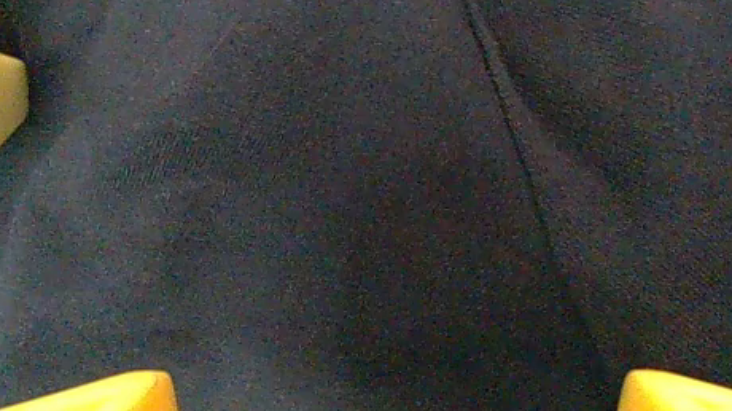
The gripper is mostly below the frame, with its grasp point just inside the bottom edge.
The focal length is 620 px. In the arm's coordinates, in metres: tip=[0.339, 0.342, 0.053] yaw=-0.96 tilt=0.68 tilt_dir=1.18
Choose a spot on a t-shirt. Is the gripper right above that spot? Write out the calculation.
T-shirt: at (457, 107)
Where the gripper would land: (448, 369)
Offset right in the picture: about 0.003 m
Offset up in the picture: about 0.048 m
Picture right, in the arm's axes = (cos(yaw), sin(yaw)) = (cos(-0.96), sin(-0.96)) = (0.574, -0.819)
Picture up, in the arm's axes = (-sin(yaw), cos(yaw)) = (0.819, 0.574)
Move = offset right * picture right + offset up * picture up = 0.003 * (0.574, -0.819) + 0.048 * (0.819, 0.574) = (0.041, 0.025) m
Target = tip + move = (0.339, 0.342) + (0.041, 0.025) = (0.380, 0.367) m
Length of the move = sqrt(0.041^2 + 0.025^2) = 0.048 m
Lined up (within 0.02 m)? 0.048 >= 0.02, so no
